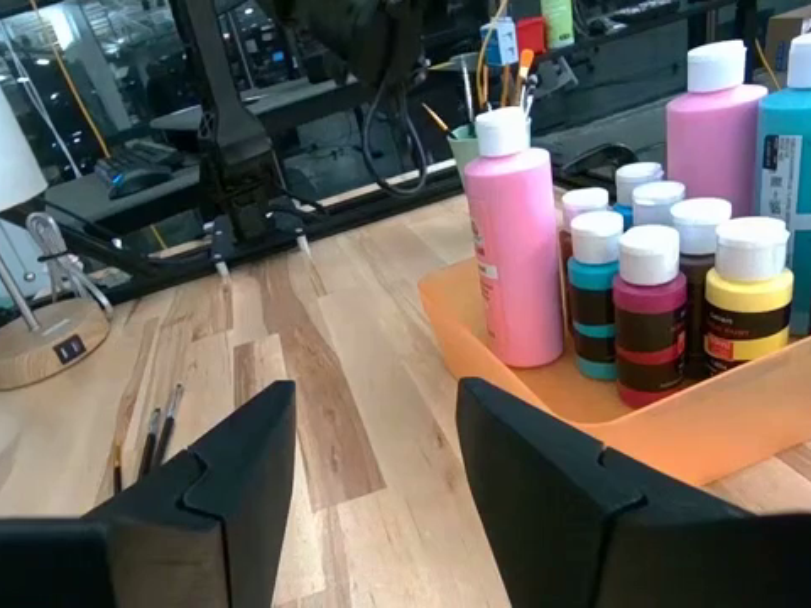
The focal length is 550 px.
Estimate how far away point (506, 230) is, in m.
0.32
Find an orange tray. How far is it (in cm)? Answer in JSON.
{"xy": [783, 399], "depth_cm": 23.7}
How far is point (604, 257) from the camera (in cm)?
30.0
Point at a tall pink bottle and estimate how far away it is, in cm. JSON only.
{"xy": [509, 176], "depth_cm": 30.5}
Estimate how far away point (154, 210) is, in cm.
99.6
